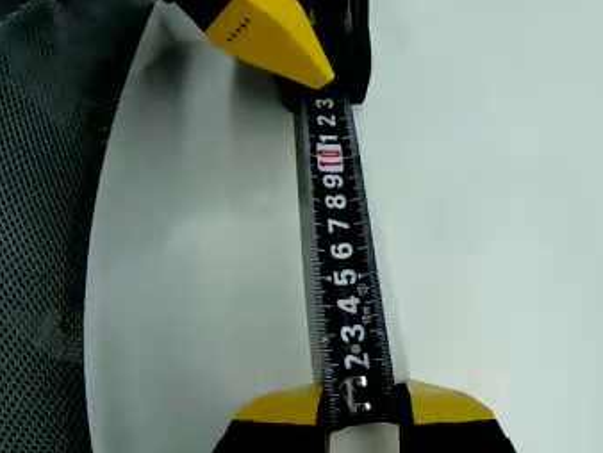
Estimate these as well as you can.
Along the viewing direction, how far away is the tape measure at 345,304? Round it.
Maybe 5 in.
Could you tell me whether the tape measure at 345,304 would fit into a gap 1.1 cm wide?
no
